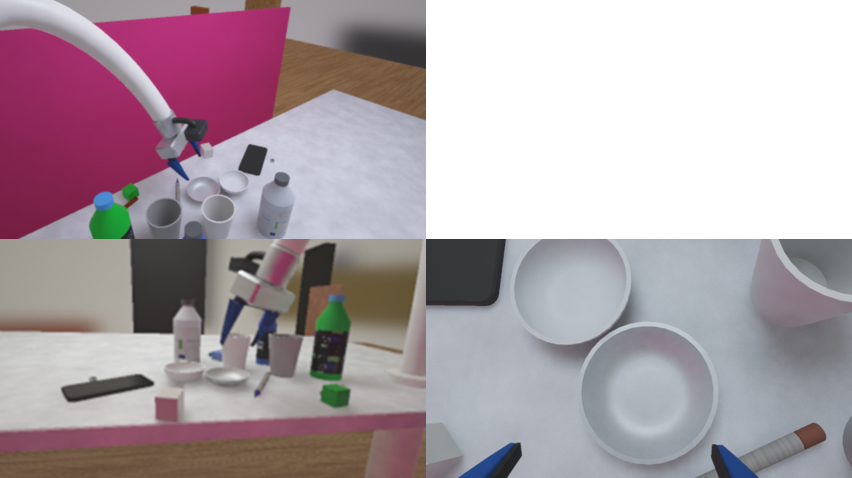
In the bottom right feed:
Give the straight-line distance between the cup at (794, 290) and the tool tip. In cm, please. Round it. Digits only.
11
